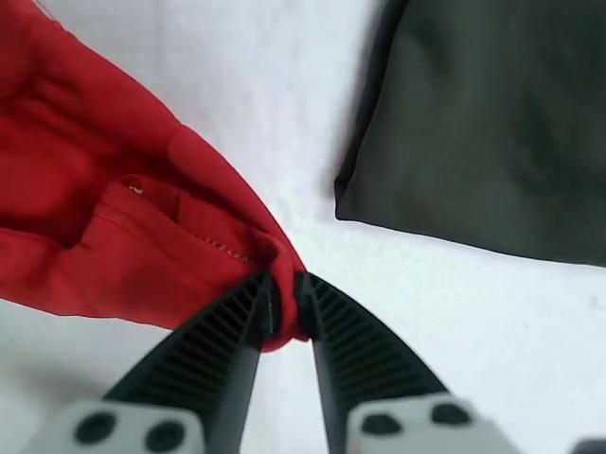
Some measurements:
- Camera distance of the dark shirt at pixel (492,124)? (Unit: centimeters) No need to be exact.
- Approximately 18 centimeters
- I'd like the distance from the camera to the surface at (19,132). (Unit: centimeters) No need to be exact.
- Approximately 18 centimeters
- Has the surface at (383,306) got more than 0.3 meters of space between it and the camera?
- No
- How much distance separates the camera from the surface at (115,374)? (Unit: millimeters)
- Approximately 248 millimeters
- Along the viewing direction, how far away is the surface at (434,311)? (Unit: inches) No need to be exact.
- Approximately 9 inches
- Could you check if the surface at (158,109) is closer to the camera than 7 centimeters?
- No
